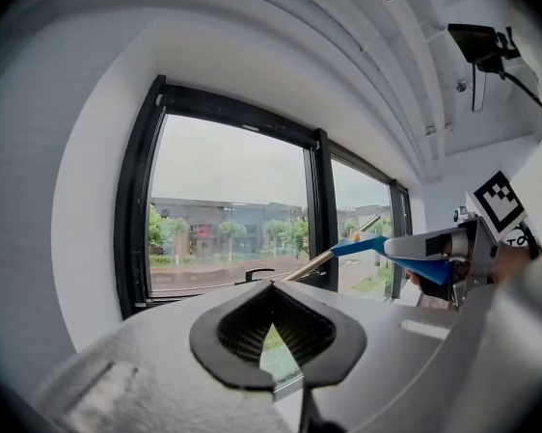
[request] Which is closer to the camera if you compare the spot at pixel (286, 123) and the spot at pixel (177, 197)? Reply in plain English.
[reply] The spot at pixel (177, 197) is in front.
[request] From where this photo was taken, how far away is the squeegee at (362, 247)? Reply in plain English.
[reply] Around 0.20 meters.
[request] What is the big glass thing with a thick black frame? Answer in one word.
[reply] Window
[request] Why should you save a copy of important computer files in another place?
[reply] A copy kept elsewhere lets you get the files back if the computer breaks or is lost.
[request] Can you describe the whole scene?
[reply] This is a wide, rounded view of a pale room with glass panes looking out on trees and a building under a grey sky. Dark gripper jaws are at the bottom, and a tool with a blue part sticks in from the right. A black and white patterned marker is also on the right.
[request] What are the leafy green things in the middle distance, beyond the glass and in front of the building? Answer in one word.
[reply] Trees
